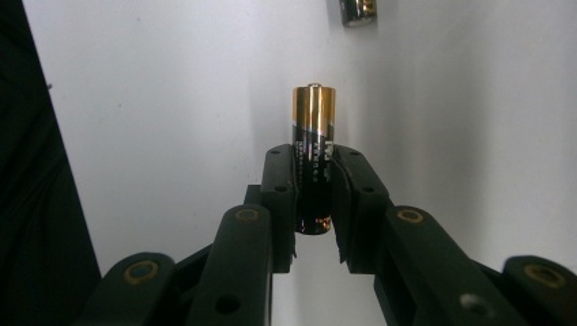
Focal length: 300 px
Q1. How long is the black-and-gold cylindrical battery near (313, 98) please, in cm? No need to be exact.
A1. Somewhere around 5 centimeters.

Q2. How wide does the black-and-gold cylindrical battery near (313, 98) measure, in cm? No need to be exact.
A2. It measures about 1 centimeter.

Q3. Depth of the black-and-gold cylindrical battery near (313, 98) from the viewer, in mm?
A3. The black-and-gold cylindrical battery near (313, 98) sits about 96 millimeters away.

